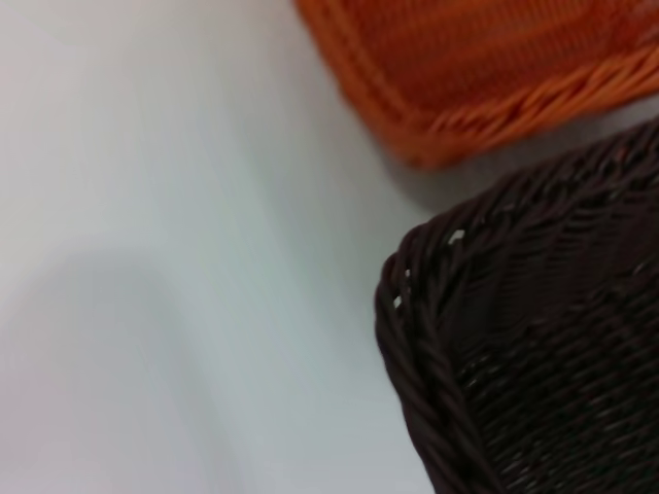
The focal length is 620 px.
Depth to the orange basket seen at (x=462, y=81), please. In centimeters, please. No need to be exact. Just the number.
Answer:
31
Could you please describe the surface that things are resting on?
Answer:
A smooth, pale white surface
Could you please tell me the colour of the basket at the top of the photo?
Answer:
Orange
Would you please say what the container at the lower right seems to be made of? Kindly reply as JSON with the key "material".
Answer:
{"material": "woven plastic or wicker"}
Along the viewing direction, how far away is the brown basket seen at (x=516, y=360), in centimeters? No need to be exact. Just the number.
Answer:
28
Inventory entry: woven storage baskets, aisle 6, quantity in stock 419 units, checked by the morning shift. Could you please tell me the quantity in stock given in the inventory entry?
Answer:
The entry lists 419 units in stock.
